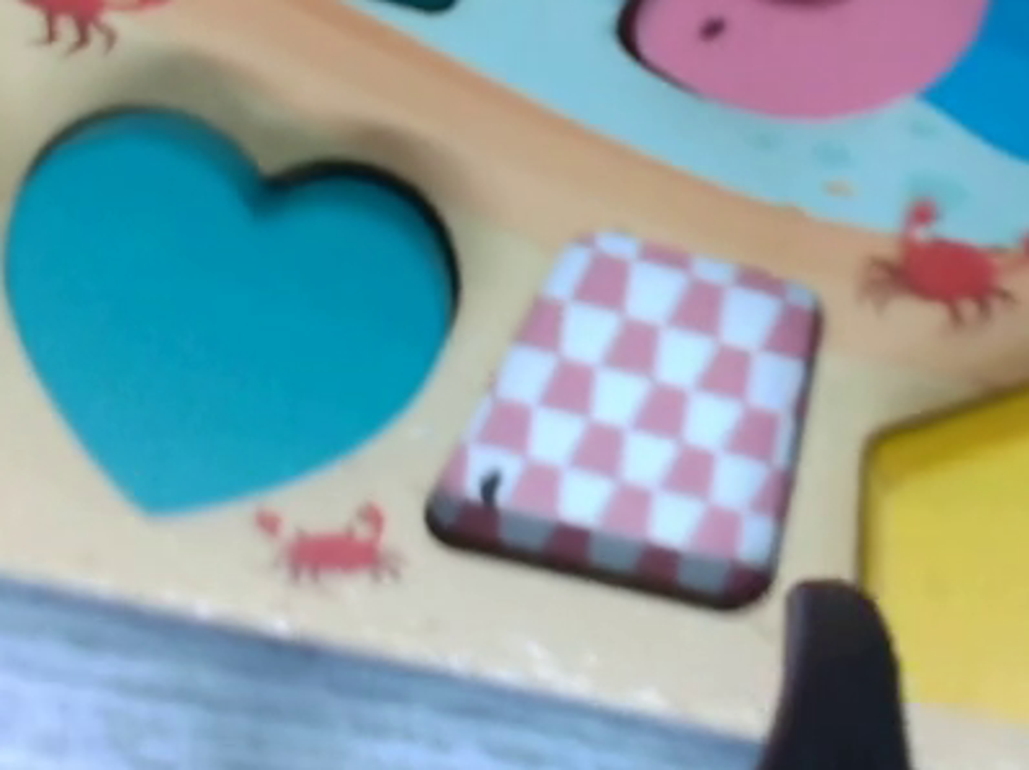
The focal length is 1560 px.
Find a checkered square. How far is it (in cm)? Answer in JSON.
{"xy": [626, 453], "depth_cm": 14.6}
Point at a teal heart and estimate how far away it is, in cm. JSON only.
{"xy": [226, 324], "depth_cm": 13.3}
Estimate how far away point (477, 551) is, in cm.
14.8
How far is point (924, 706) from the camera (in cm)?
15.8
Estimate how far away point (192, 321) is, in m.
0.133
